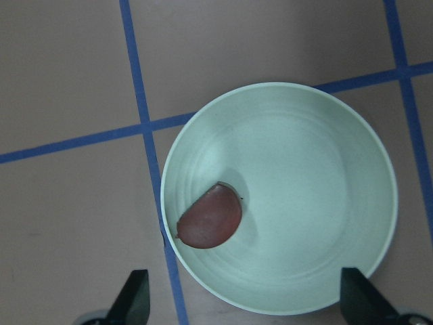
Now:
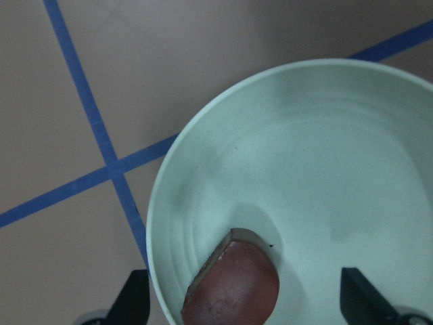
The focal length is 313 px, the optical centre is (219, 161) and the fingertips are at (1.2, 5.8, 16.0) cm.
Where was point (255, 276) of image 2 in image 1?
[227, 209]
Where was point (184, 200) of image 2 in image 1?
[190, 157]
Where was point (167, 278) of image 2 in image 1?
[170, 205]
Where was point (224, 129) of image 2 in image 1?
[227, 115]
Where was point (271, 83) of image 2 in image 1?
[262, 92]
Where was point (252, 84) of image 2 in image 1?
[250, 90]
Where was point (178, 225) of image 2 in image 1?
[183, 173]
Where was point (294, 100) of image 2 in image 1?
[275, 106]
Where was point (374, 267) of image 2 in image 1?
[304, 224]
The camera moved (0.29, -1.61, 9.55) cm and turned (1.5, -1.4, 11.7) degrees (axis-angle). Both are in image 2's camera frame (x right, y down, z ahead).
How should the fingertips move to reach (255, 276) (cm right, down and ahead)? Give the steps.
Same point in image 1: (227, 209)
Lens distortion: small
Corrected for the turn = (227, 209) rotated by (-1.5, 1.4, -11.7) degrees = (245, 214)
Parallax in y = 214 - 276 = -62 px
Pixels from centre = 214 - 161 = 53 px
Depth = (focal length * move down - pixels from centre * move ahead) / parallax = (313 * (-1.61) - 53 * 9.55) / (-62) = (-503.93 - 506.15) / (-62) = -1010.08 / (-62) = 16.3 cm
Right of the camera = (x - centre x) * depth / focal length = (255 - 219) * 16.3 / 313 = 1.9 cm
Down from the camera = (y - centre y) * depth / focal length = (276 - 161) * 16.3 / 313 = 6.0 cm
Offset = (right, down, depth) - fingertips = (1.9, 6.0, 16.3) - (1.2, 5.8, 16.0) = (0.7, 0.2, 0.3) cm
Between the fingers? yes
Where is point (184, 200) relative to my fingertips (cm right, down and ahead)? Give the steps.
Same point in image 1: (190, 157)
Lens distortion: small
Corrected for the turn = (190, 157) rotated by (-1.5, 1.4, -11.7) degrees = (198, 170)
Parallax in y = 170 - 200 = -30 px
Pixels from centre = 170 - 161 = 9 px
Depth = (focal length * move down - pixels from centre * move ahead) / parallax = (313 * (-1.61) - 9 * 9.55) / (-30) = (-503.93 - 85.95) / (-30) = -589.88 / (-30) = 19.7 cm
Right of the camera = (x - centre x) * depth / focal length = (184 - 219) * 19.7 / 313 = -2.2 cm
Down from the camera = (y - centre y) * depth / focal length = (200 - 161) * 19.7 / 313 = 2.5 cm
Offset = (right, down, depth) - fingertips = (-2.2, 2.5, 19.7) - (1.2, 5.8, 16.0) = (-3.4, -3.3, 3.7) cm
Between the fingers? no
